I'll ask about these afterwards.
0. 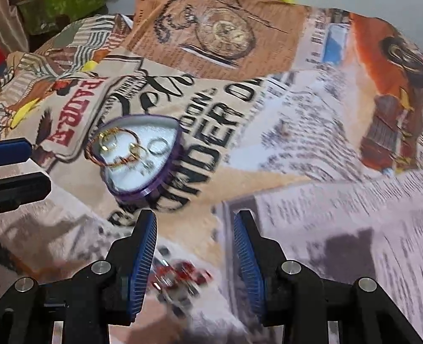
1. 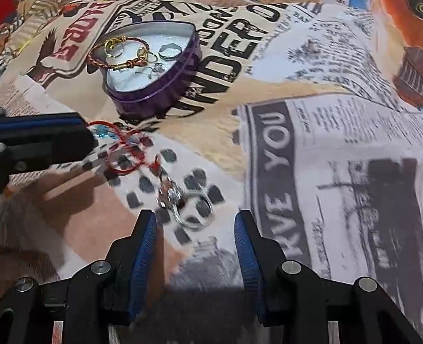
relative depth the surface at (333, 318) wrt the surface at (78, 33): -186 millimetres
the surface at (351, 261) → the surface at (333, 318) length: 68 millimetres
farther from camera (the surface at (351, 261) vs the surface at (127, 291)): The surface at (351, 261)
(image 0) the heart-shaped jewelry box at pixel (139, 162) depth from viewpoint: 258 millimetres
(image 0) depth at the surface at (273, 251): 92 millimetres
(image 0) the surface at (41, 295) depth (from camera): 63 millimetres
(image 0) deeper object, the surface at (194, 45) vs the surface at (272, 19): The surface at (272, 19)
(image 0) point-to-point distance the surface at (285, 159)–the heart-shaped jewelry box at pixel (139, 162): 148 millimetres
